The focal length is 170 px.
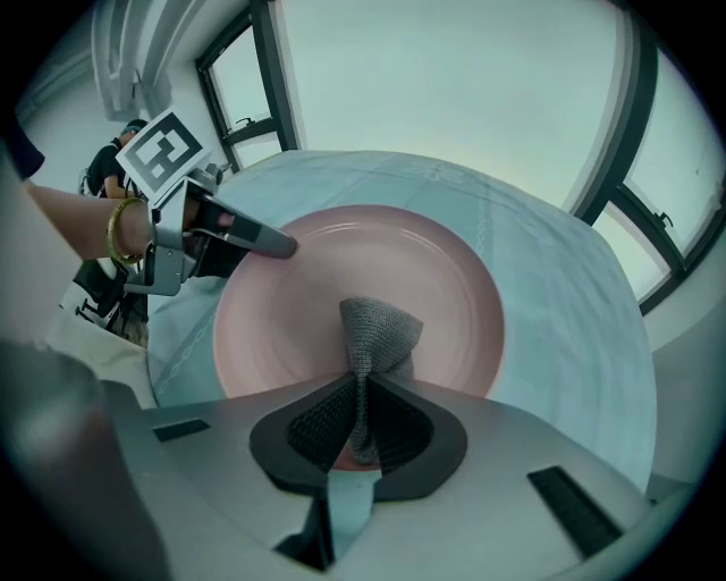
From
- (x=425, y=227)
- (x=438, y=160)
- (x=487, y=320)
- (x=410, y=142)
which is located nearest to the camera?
(x=487, y=320)

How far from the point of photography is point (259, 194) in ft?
1.15

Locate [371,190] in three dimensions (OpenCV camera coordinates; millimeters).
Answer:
(19, -195, 308)

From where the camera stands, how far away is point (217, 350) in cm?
11.1

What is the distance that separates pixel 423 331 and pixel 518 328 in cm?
10.9

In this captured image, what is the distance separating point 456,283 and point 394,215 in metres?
0.11

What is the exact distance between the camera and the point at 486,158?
1.784ft

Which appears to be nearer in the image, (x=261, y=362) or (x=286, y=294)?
(x=261, y=362)

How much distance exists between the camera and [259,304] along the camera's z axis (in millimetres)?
162

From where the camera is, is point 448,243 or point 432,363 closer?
point 432,363

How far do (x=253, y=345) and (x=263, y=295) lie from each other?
0.06 m

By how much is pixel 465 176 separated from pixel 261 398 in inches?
21.32

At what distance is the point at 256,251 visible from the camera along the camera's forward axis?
0.532 ft

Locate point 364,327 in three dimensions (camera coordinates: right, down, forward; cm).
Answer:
(0.2, 2.5, 11.0)

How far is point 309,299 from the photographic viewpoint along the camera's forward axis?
172 millimetres

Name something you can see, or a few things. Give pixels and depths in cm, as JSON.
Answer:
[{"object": "grey knitted cloth", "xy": [374, 336], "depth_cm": 10.9}, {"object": "plate", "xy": [363, 283], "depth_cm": 17.9}]

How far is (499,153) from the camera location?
496 millimetres

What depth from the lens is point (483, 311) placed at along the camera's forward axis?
0.420 ft
